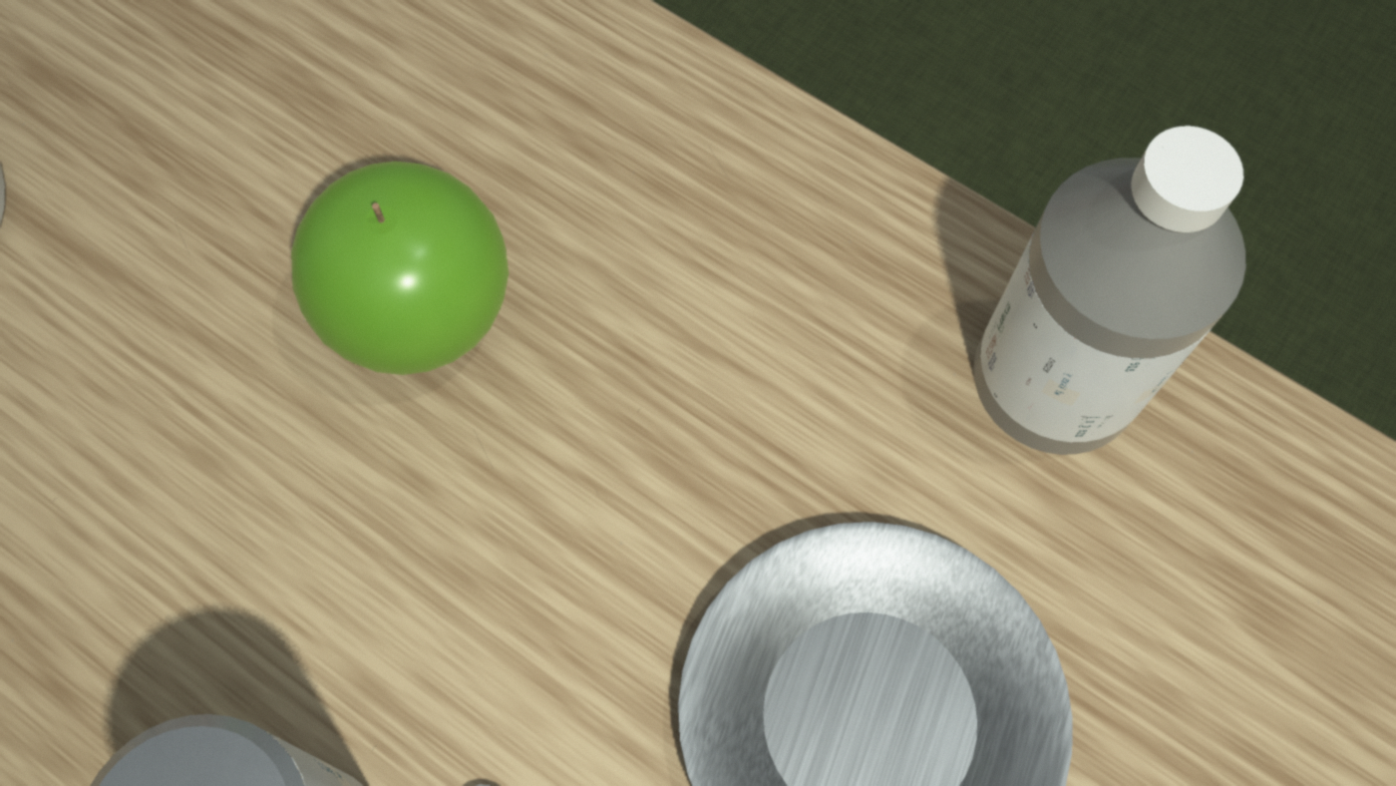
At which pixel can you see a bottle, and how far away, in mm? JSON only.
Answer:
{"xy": [1114, 292], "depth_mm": 440}

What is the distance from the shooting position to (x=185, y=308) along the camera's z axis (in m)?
0.570

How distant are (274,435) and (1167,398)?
0.366 metres

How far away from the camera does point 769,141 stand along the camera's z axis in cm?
60.5

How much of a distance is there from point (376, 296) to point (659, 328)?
12.5cm

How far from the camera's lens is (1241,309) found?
63.52 inches

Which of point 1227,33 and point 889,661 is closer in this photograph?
point 889,661

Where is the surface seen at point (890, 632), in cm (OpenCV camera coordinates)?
(7.4, 9.1, 51.7)

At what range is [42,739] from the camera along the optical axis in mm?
502

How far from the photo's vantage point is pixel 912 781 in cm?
49.6

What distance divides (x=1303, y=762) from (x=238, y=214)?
0.483m

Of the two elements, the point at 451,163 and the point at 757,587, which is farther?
the point at 451,163

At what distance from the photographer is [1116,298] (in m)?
0.441

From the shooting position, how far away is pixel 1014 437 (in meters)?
0.551

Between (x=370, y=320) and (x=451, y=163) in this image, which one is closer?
(x=370, y=320)

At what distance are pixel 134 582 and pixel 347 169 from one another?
0.646 ft

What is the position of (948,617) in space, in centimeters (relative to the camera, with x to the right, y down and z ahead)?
(9.5, 8.5, 51.5)

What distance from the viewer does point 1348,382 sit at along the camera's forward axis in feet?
5.181
